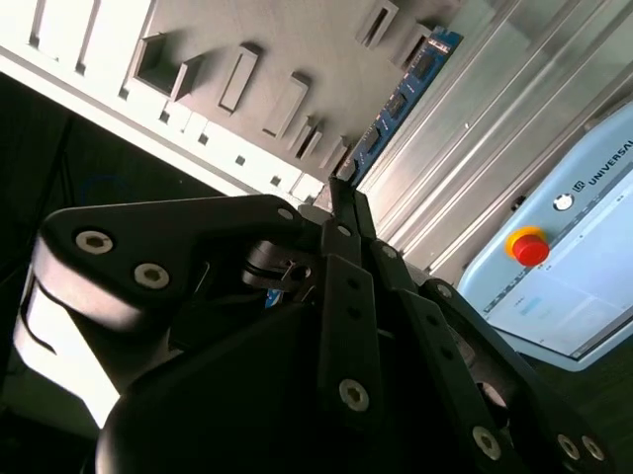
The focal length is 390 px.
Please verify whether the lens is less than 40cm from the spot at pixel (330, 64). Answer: yes
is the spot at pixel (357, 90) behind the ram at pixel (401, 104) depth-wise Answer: yes
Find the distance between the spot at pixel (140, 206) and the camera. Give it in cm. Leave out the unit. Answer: 8.8
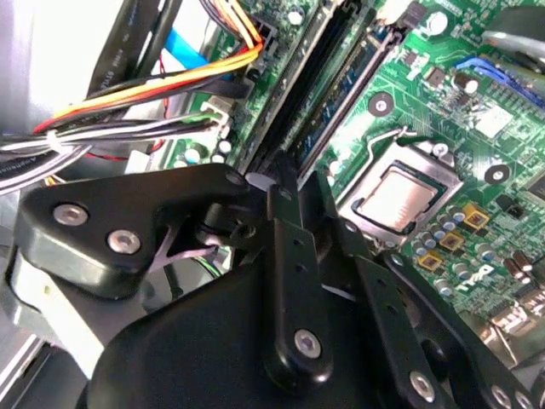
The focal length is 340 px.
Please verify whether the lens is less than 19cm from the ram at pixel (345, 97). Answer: yes
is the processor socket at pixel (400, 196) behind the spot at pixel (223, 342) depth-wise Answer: yes
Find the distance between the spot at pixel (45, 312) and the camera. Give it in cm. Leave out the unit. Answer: 7.5
